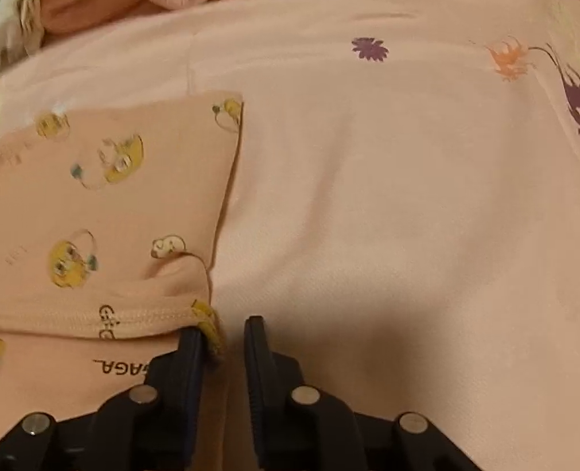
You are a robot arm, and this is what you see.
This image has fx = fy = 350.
The depth of the spot at (82, 123) is 19.1 centimeters.
From the lens, the spot at (466, 389) is about 10.4 centimeters away.
Comparing how far the spot at (281, 362) and the spot at (256, 129) are from the camera, the farther is the spot at (256, 129).
The direct distance between the spot at (10, 10) and the spot at (82, 123) works out to 20.1 centimeters.
The spot at (10, 10) sits deeper in the scene than the spot at (123, 210), by 6.0 centimeters.
The spot at (225, 151) sits 16.7 centimeters from the camera.
The estimated distance from the spot at (256, 129) to the spot at (281, 362) is 12.1 centimeters.
